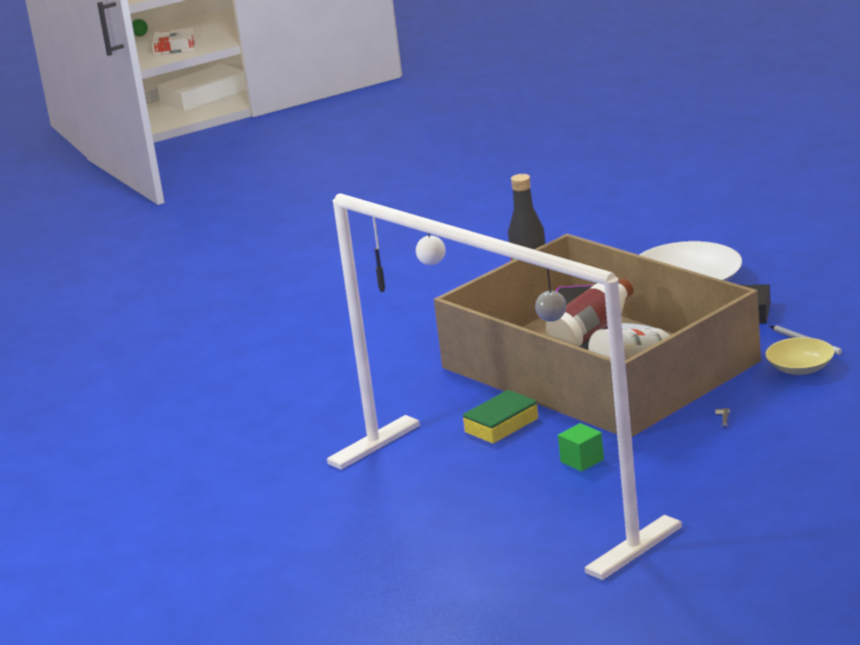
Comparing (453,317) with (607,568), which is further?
(453,317)

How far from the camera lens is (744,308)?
319.6cm

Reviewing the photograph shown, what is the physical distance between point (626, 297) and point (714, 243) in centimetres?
43.8

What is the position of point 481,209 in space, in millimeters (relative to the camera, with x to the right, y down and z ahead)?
(96, -209, 3939)

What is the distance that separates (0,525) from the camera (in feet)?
10.064

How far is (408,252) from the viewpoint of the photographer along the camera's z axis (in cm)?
379.7

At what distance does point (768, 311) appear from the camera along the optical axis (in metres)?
3.405

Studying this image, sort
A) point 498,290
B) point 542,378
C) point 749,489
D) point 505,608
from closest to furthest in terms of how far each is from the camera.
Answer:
point 505,608 → point 749,489 → point 542,378 → point 498,290

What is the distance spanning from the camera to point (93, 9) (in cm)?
410.9

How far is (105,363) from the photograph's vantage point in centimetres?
352.3

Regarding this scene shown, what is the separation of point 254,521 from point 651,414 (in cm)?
60.0

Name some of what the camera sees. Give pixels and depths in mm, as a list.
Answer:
- hex key [725, 416]: 3094 mm
- sponge [500, 416]: 3126 mm

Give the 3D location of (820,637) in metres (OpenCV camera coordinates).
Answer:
(0.474, 0.382, 2.583)

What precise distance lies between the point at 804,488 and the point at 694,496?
0.149 metres

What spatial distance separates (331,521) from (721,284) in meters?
0.729

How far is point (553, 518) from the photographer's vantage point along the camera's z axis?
290.7cm

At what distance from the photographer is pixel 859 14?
15.451ft
